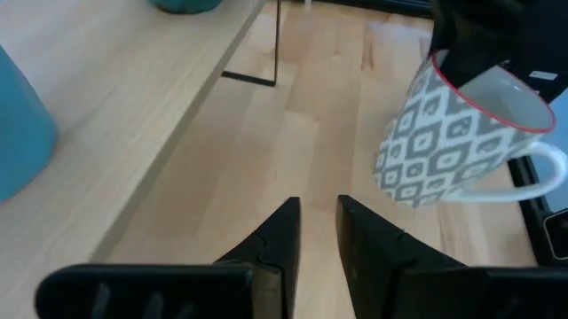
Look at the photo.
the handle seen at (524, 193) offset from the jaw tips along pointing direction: 7.6 cm
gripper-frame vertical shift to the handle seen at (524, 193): Down by 3.0 cm
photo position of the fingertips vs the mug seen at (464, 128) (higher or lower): Lower
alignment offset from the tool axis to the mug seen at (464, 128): Right by 9.7 cm / up by 1.6 cm
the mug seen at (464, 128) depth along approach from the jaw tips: 7.2 cm
